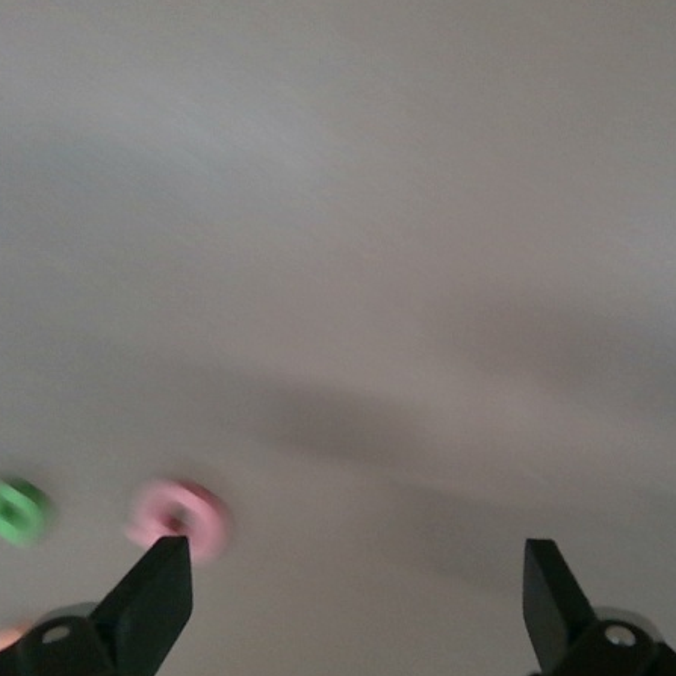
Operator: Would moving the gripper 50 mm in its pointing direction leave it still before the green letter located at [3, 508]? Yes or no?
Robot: Yes
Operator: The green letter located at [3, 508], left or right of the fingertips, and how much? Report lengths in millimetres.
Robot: That's 162 mm left.
